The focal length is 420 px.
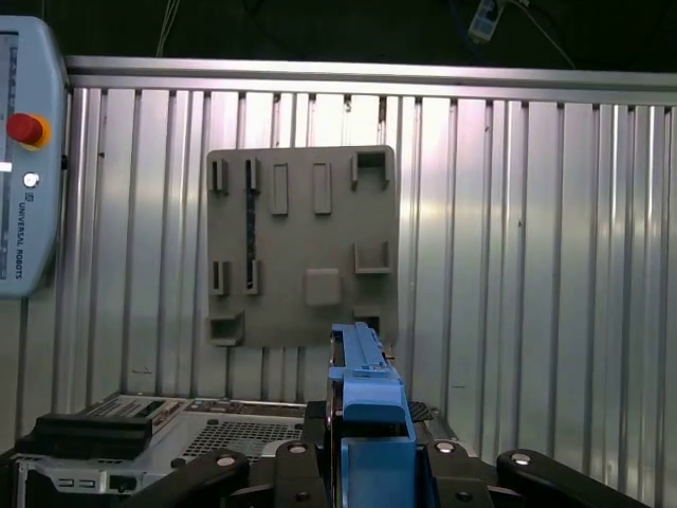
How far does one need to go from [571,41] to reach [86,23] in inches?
61.15

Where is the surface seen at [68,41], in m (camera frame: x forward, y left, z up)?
(1.349, 0.875, 0.712)

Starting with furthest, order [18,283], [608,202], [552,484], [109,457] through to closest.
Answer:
[608,202]
[18,283]
[109,457]
[552,484]

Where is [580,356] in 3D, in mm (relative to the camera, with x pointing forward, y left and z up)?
(459, -269, -106)

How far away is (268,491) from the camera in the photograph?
0.10 meters

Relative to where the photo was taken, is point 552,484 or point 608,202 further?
point 608,202

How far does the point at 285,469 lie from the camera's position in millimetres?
102

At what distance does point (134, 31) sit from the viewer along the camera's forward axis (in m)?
1.34

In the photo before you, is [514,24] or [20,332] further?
[514,24]

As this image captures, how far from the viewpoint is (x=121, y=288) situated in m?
0.47

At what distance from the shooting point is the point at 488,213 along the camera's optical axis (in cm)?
46.9

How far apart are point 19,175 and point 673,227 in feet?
2.33

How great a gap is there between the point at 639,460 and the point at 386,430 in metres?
0.49

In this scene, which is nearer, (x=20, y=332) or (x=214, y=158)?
(x=214, y=158)

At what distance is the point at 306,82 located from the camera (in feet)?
1.56

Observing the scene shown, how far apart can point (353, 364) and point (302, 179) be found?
12.64 inches

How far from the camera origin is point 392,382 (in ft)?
0.45

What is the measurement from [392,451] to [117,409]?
39.0cm

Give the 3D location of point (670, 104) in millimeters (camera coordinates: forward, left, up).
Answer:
(465, -374, 175)

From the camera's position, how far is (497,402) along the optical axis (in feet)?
1.51

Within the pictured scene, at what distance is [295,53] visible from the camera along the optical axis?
131.3 centimetres

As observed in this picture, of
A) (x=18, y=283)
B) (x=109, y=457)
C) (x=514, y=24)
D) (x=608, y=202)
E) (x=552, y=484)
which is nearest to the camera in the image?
(x=552, y=484)

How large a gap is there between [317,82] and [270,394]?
35.5 cm
